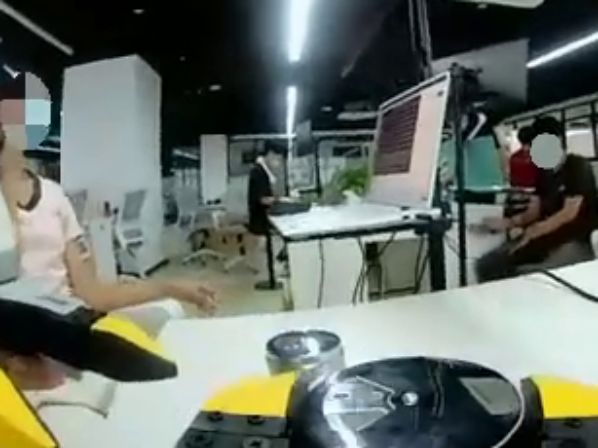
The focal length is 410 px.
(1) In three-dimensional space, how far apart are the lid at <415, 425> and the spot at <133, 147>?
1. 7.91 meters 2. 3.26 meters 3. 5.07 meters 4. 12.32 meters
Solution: 3
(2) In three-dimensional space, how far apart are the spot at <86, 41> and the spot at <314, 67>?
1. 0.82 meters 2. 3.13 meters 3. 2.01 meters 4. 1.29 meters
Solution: 2
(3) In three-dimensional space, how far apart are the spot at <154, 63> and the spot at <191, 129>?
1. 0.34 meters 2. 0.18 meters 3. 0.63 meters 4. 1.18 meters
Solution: 4
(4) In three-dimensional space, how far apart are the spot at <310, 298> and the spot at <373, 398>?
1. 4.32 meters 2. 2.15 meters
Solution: 2
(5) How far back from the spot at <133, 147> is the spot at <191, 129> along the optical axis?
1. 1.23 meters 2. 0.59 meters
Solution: 1
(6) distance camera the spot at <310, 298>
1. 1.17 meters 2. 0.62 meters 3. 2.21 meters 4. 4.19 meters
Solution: 3
